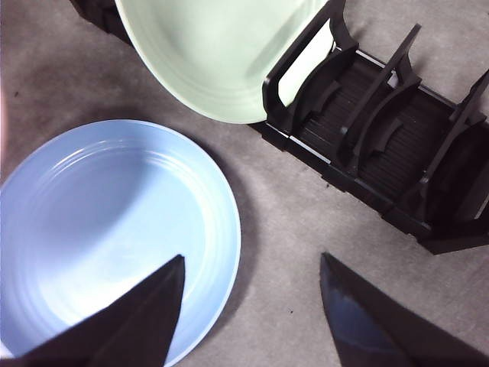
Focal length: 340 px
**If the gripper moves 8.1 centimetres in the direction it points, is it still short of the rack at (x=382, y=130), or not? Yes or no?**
Yes

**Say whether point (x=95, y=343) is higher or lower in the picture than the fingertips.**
Lower

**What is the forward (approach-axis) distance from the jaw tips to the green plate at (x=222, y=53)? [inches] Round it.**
7 inches

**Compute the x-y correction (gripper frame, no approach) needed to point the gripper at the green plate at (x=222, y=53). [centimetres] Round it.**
2 centimetres left, 7 centimetres up

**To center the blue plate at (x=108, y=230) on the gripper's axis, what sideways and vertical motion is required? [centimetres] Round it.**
12 centimetres left, 7 centimetres down

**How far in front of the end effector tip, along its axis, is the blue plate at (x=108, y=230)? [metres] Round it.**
0.14 metres

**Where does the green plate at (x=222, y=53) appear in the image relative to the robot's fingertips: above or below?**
Above

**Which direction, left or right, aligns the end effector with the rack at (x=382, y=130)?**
Right

